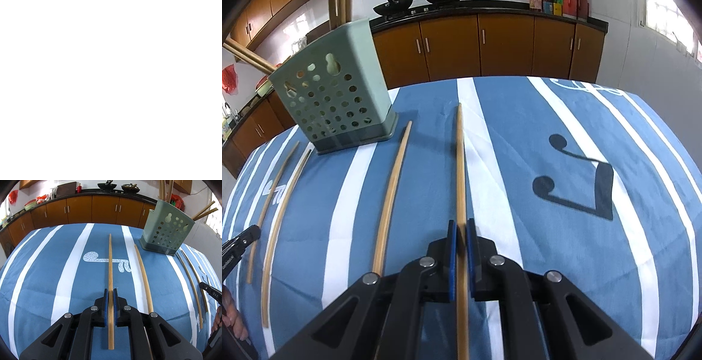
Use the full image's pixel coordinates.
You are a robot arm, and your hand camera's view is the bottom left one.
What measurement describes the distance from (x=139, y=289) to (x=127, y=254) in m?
0.089

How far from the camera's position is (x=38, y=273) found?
131 millimetres

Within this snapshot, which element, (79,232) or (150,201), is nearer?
(79,232)

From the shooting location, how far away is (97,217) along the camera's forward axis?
107.7 cm

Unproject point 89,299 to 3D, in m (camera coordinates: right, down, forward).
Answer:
(-0.031, 0.043, 0.118)

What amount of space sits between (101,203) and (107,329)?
128.9 cm

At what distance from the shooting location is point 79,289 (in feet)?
0.412

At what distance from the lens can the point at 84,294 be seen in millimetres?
122

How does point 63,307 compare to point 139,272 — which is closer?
point 63,307

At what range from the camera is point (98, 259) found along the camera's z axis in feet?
0.559

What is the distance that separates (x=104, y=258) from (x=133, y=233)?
6.41 inches

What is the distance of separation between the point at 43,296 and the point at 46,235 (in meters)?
0.228

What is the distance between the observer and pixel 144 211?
100.6cm

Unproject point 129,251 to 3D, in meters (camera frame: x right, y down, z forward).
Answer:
(0.045, -0.044, 0.199)

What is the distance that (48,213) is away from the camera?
2.744ft

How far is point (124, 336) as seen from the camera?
8.9cm

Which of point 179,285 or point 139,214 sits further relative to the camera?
point 139,214
